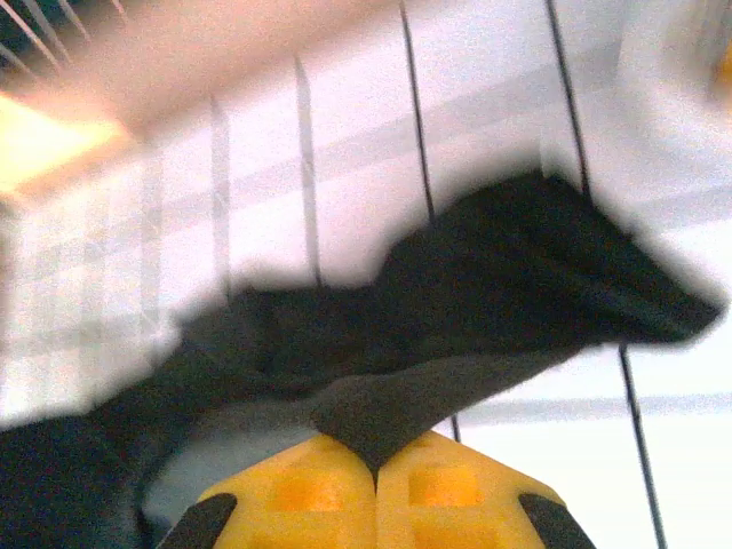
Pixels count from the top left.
Prompt: Roughly how much farther back than pixel <674, 33> is pixel <553, 229>?
Response: About 0.094 meters.

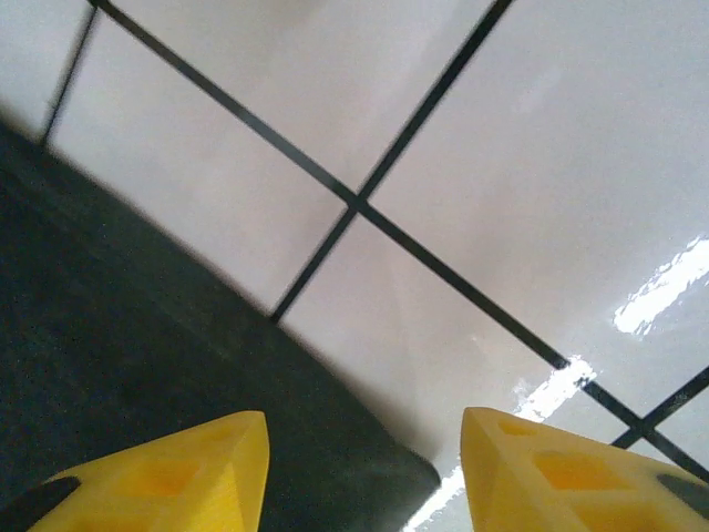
Prompt: Roughly how much farther back than pixel <588, 171> is pixel <131, 351>?
Response: About 0.043 meters.

